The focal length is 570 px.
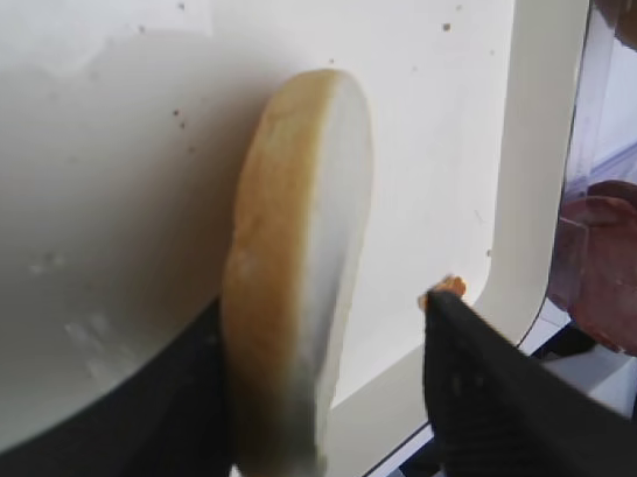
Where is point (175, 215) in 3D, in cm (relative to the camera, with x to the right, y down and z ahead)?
(-3.6, -0.6, 14.5)

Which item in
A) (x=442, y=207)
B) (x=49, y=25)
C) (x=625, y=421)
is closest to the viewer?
(x=625, y=421)

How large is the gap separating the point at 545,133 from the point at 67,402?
184 mm

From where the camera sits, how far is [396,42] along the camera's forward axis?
6.72 inches

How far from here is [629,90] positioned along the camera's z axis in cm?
28.8

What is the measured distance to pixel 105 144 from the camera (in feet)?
0.417

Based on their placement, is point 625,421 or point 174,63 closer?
point 625,421

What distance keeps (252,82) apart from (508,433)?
0.342 ft

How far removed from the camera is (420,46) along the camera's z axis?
7.00 inches

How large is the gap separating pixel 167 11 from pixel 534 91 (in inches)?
5.69

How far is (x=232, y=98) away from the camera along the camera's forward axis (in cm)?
14.2

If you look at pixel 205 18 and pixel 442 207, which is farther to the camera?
pixel 442 207

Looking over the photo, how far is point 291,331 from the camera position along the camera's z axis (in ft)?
0.313

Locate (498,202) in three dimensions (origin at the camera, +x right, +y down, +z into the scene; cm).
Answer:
(7.7, -1.6, 24.3)

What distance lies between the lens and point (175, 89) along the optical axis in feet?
0.434

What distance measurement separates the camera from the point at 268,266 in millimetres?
95

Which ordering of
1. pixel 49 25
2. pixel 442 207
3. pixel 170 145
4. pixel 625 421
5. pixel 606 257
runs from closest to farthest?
pixel 625 421
pixel 49 25
pixel 170 145
pixel 442 207
pixel 606 257

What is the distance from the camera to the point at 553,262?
0.848ft

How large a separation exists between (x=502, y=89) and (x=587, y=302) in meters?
0.108

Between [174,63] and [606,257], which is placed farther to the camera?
[606,257]

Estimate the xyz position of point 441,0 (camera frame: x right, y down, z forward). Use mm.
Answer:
(39, -75, 176)

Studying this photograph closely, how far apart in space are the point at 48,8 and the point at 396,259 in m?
0.141
